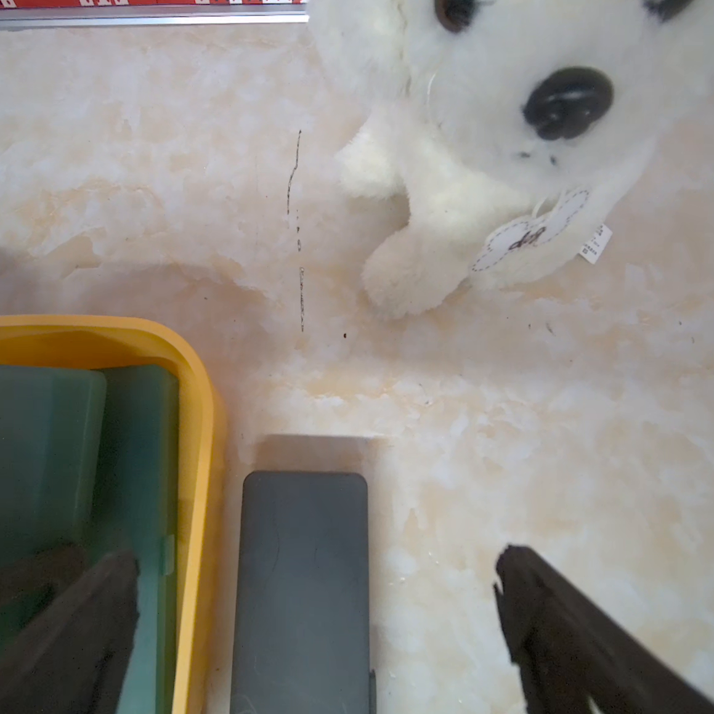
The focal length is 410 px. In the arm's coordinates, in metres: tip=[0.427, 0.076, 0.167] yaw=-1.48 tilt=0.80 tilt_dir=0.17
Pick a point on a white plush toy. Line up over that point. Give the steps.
White plush toy: pixel (525, 89)
Going straight down, the gripper lands at: (334, 539)
Gap right in the image ≈ 0.055 m
Gap up in the image ≈ 0.111 m
Image right, in the arm's axes = (cos(yaw), sin(yaw)) = (cos(-1.48), sin(-1.48)) = (0.091, -0.996)
Image up, in the arm's axes = (-sin(yaw), cos(yaw)) = (0.996, 0.091)
Move = gap right * image right + gap up * image up = 0.055 * (0.091, -0.996) + 0.111 * (0.996, 0.091) = (0.116, -0.045) m
Goal = tip + move = (0.427, 0.076) + (0.116, -0.045) = (0.543, 0.031) m
Distance to move = sqrt(0.116^2 + (-0.045)^2) = 0.124 m
Lined up to begin with (within 0.02 m)? 0.124 >= 0.02, so no
